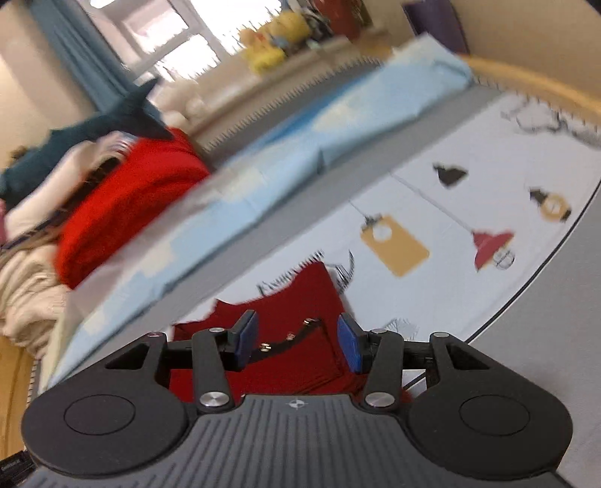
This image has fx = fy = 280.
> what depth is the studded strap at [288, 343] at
Roughly 33.3 centimetres.
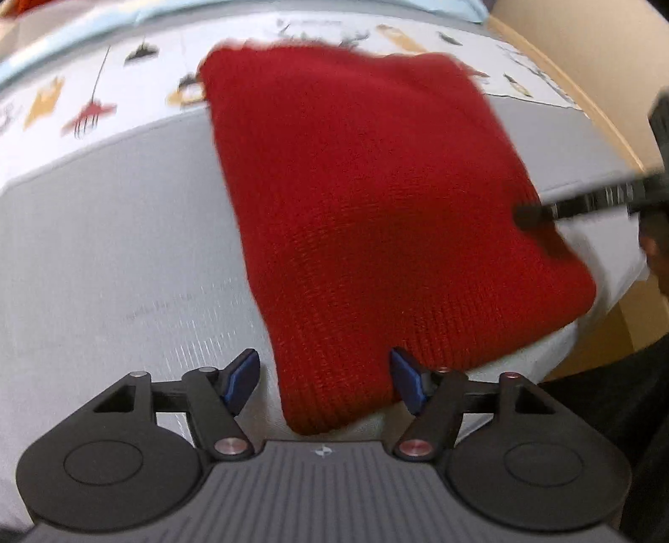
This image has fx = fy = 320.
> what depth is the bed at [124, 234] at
Roughly 20.2 centimetres.
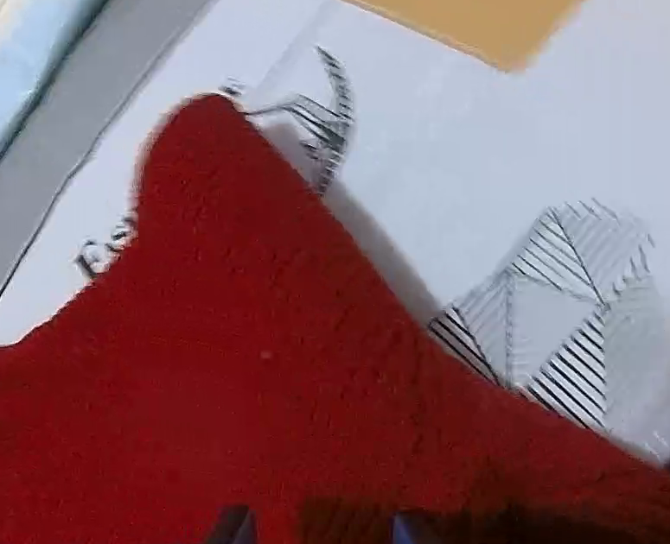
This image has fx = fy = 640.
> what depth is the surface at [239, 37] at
Roughly 31.9 centimetres.
